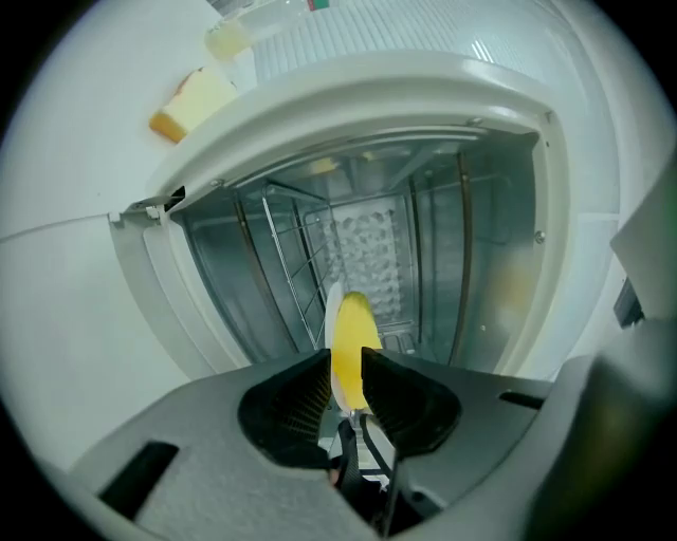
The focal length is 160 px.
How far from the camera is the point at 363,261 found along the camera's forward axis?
31.6 cm

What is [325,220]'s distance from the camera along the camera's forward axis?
28.3 cm

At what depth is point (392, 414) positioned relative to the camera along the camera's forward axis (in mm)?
62

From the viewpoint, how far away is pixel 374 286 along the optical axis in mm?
336

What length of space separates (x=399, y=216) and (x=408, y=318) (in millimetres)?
233

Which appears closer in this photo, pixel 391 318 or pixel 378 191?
pixel 378 191

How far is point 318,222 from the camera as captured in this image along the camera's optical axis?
0.281 metres

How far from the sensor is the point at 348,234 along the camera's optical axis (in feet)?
0.968

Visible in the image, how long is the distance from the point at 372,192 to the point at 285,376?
0.265m

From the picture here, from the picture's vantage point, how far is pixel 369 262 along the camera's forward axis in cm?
31.5

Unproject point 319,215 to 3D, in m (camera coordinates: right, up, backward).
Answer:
(-0.042, 0.101, -0.276)

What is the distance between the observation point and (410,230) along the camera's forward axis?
10.79 inches

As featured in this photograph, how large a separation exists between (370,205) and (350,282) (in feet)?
0.528

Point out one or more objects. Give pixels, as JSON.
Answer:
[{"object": "yellow food", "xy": [352, 336]}, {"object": "thin white plate", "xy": [330, 310]}, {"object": "wire rack", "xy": [288, 260]}, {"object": "yellow-and-orange block", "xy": [190, 103]}]

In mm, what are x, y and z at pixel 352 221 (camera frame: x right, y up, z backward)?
(17, 91, -284)

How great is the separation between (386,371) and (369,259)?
25.5cm
